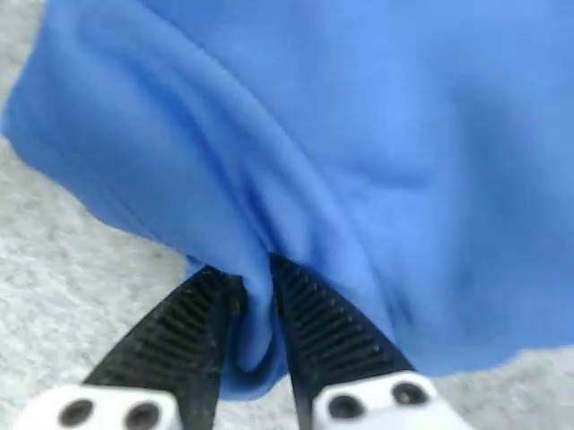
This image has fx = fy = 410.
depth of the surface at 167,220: 4in
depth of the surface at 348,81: 4in
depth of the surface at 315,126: 4in
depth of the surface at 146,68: 4in
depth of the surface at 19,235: 5in
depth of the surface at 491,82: 4in
